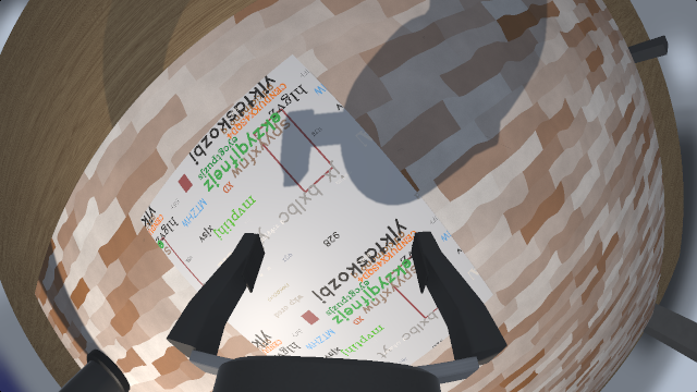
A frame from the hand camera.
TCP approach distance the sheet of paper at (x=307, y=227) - 4.5 cm
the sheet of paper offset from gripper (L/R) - 2.5 cm left
